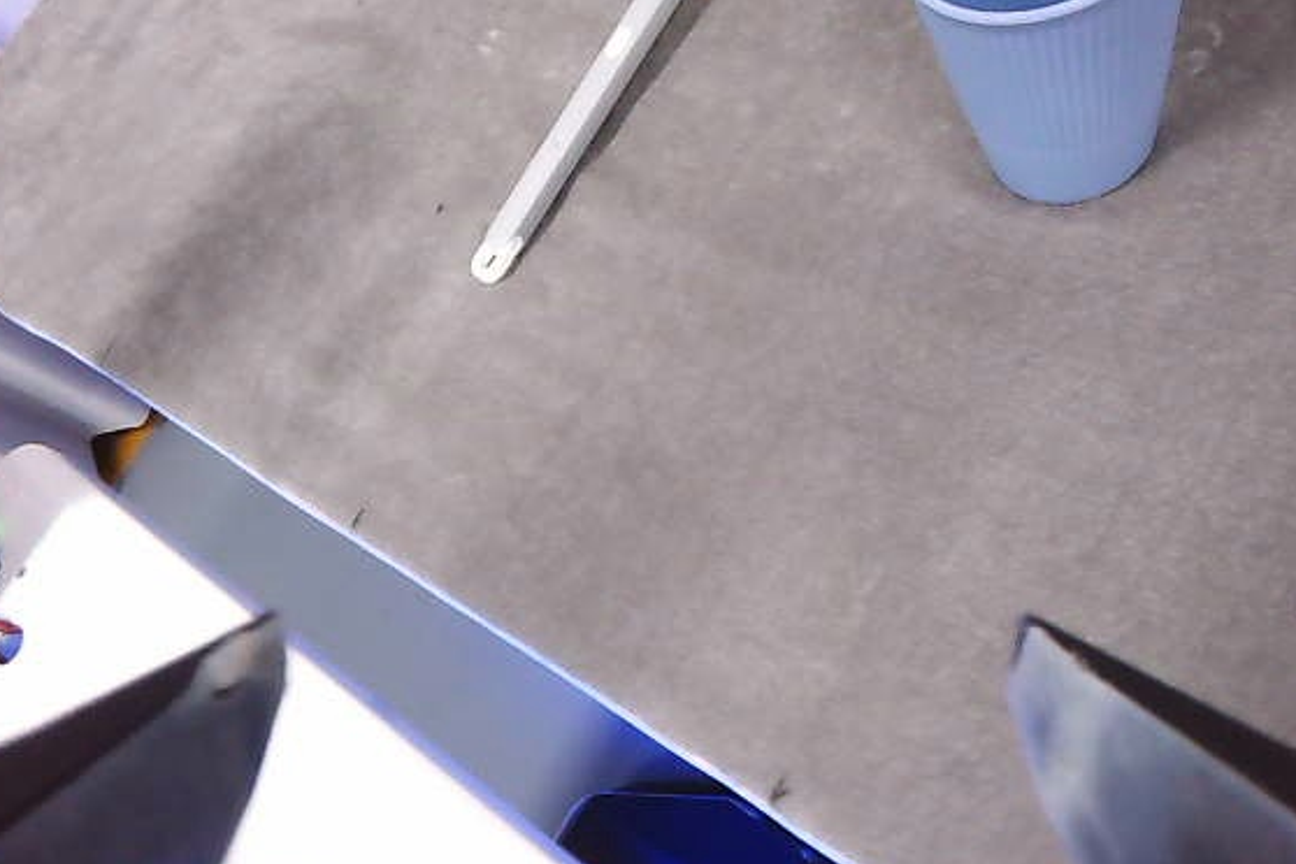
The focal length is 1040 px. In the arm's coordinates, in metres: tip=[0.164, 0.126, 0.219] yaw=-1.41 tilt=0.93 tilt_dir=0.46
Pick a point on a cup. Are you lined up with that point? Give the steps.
Cup: at (1048, 29)
Spot straight below the gripper: (920, 853)
Gap right in the image ≈ 0.075 m
Gap up in the image ≈ 0.193 m
Image right, in the arm's axes = (cos(yaw), sin(yaw)) = (cos(-1.41), sin(-1.41)) = (0.160, -0.987)
Image up, in the arm's axes = (-sin(yaw), cos(yaw)) = (0.987, 0.160)
Move = gap right × image right + gap up × image up = 0.075 × (0.160, -0.987) + 0.193 × (0.987, 0.160) = (0.202, -0.043) m
New position = tip + move = (0.164, 0.126) + (0.202, -0.043) = (0.366, 0.083) m
Length of the move = √(0.202² + (-0.043)²) = 0.207 m
Lined up (within 0.02 m)? 0.207 ≥ 0.02, so no
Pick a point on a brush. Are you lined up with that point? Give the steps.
Brush: at (602, 94)
Spot straight below the gripper: (920, 853)
Gap right in the image ≈ -0.100 m
Gap up in the image ≈ 0.323 m
Image right, in the arm's axes = (cos(yaw), sin(yaw)) = (cos(-1.41), sin(-1.41)) = (0.160, -0.987)
Image up, in the arm's axes = (-sin(yaw), cos(yaw)) = (0.987, 0.160)
Move = gap right × image right + gap up × image up = -0.100 × (0.160, -0.987) + 0.323 × (0.987, 0.160) = (0.303, 0.150) m
New position = tip + move = (0.164, 0.126) + (0.303, 0.150) = (0.467, 0.276) m
Length of the move = √(0.303² + 0.150²) = 0.338 m
Lined up (within 0.02 m)? 0.338 ≥ 0.02, so no
